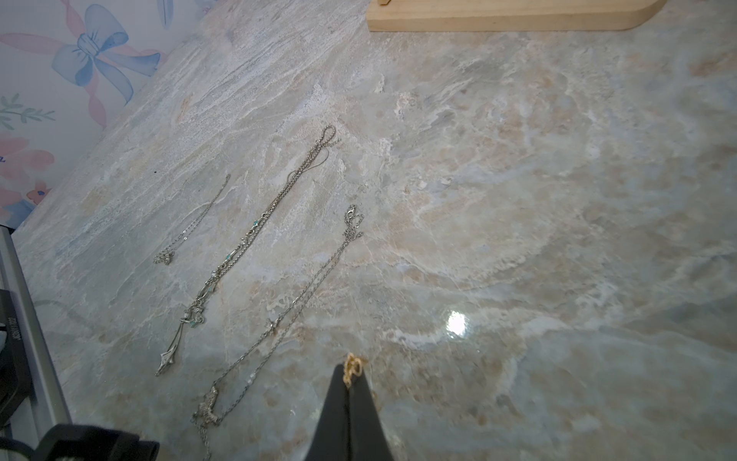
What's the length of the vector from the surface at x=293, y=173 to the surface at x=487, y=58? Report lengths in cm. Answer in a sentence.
The vector from the surface at x=293, y=173 to the surface at x=487, y=58 has a length of 19.7 cm.
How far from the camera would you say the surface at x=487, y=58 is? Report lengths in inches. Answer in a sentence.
The distance from the camera to the surface at x=487, y=58 is 8.8 in.
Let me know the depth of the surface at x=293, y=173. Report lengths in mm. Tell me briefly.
The surface at x=293, y=173 is at a depth of 250 mm.
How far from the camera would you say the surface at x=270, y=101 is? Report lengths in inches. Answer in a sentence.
The camera is separated from the surface at x=270, y=101 by 12.5 in.
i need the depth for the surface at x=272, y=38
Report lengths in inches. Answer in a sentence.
From where the picture was taken, the surface at x=272, y=38 is about 15.3 in away.
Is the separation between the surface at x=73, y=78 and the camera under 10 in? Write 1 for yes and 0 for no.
0
